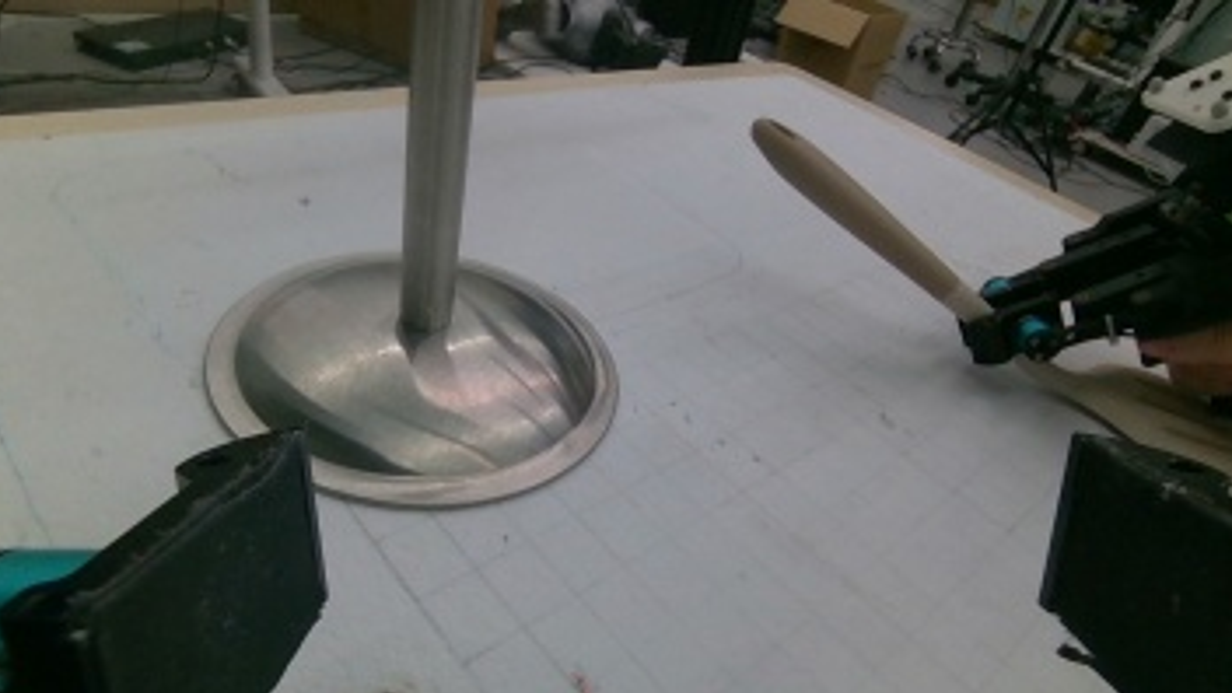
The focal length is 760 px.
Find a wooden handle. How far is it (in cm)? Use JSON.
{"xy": [810, 169], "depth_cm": 32.7}
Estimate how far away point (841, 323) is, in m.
0.382
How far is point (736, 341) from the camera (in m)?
0.348
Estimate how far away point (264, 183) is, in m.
0.365
